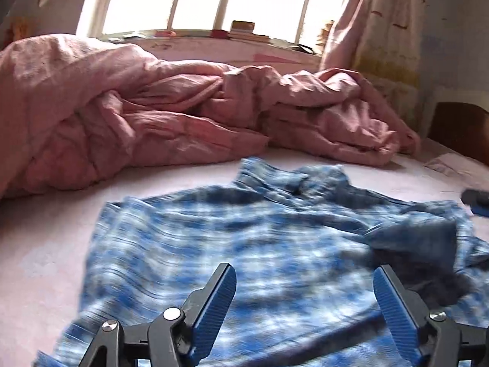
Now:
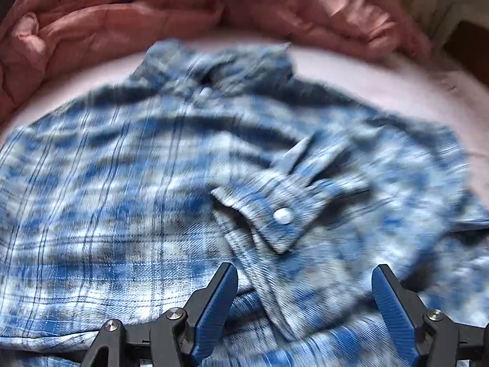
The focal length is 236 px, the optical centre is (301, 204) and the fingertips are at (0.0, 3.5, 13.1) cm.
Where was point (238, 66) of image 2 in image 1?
[314, 182]
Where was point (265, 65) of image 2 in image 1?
[333, 181]
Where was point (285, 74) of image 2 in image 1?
[345, 186]
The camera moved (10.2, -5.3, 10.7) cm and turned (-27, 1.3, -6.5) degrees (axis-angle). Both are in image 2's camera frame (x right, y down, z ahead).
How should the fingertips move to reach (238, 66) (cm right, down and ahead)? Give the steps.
Same point in image 1: (314, 182)
Lens distortion: too large to triangulate
Depth by eye ~ 23.6 cm
Right of the camera ~ -7.5 cm
Down from the camera ~ -16.2 cm
From the fingertips = (right, down, depth) - fingertips = (-7.5, -16.2, 23.6) - (0.0, 3.5, 13.1) = (-7.5, -19.7, 10.5) cm
Would closing now pinch that exact spot? no
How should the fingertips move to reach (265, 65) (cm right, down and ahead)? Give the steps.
Same point in image 1: (333, 181)
Lens distortion: too large to triangulate
Depth by eye ~ 23.8 cm
Right of the camera ~ -4.2 cm
Down from the camera ~ -16.2 cm
From the fingertips = (right, down, depth) - fingertips = (-4.2, -16.2, 23.8) - (0.0, 3.5, 13.1) = (-4.2, -19.7, 10.7) cm
Would closing now pinch that exact spot? no
